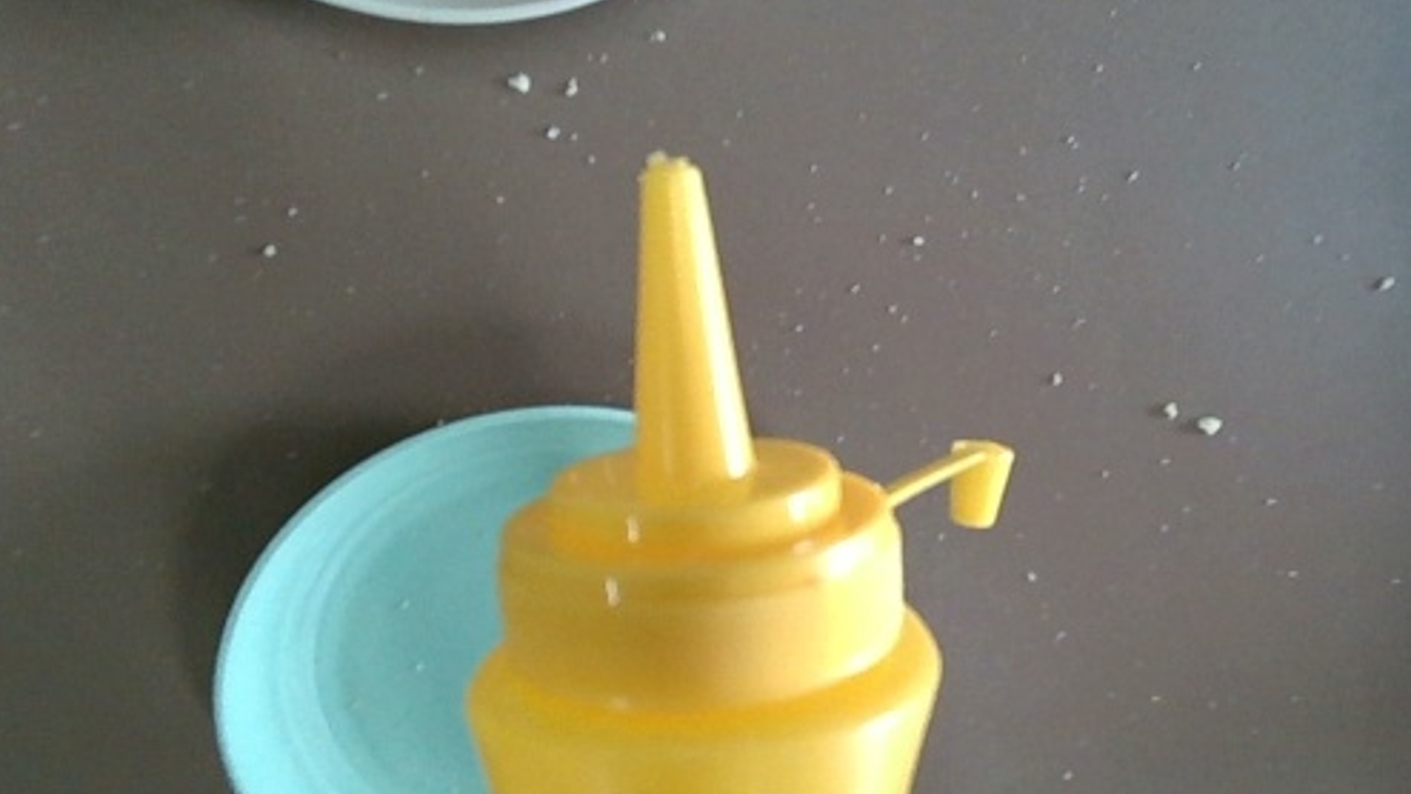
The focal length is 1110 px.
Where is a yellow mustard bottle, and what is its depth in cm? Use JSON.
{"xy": [698, 704], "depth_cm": 8.9}
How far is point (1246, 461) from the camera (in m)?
0.402
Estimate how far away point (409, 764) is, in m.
0.361
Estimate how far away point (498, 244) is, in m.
0.305
